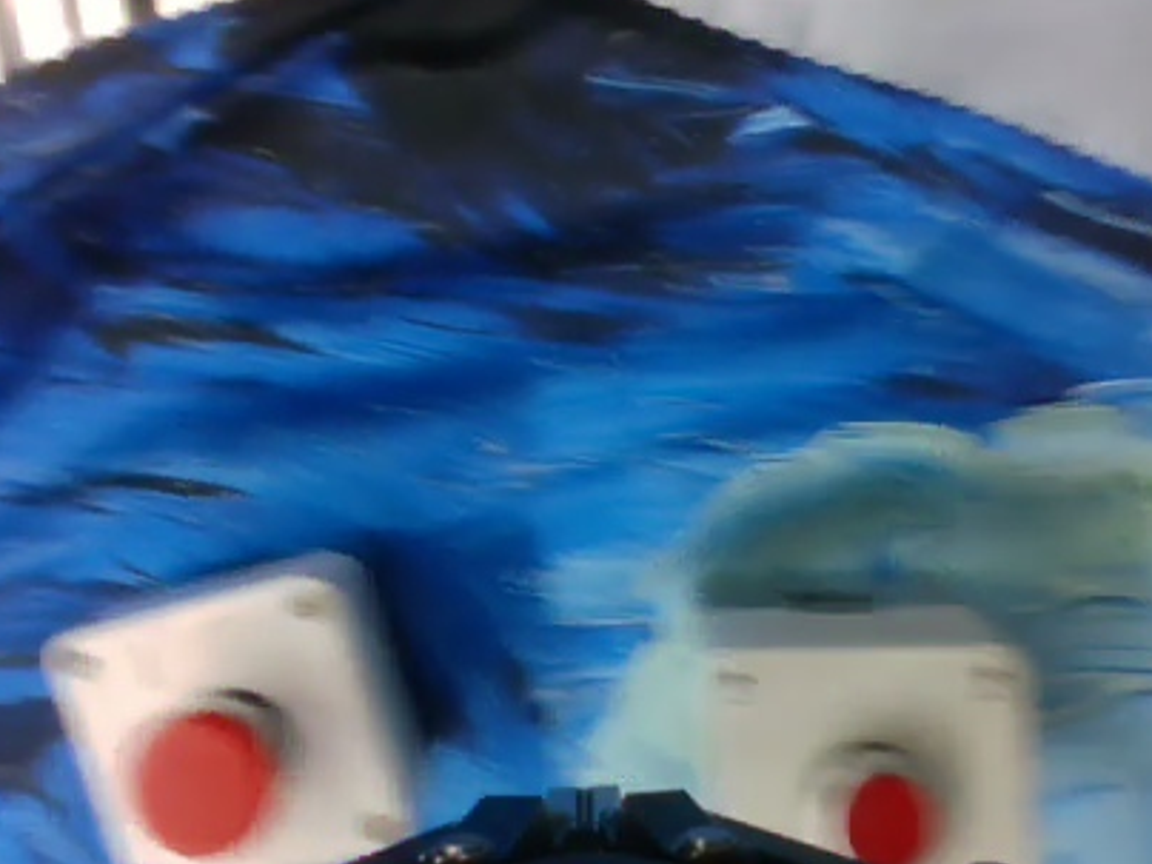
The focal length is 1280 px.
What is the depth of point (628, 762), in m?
0.39
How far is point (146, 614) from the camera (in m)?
0.32
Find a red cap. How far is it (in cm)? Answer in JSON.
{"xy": [209, 765], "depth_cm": 29.3}
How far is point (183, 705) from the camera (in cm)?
31.4
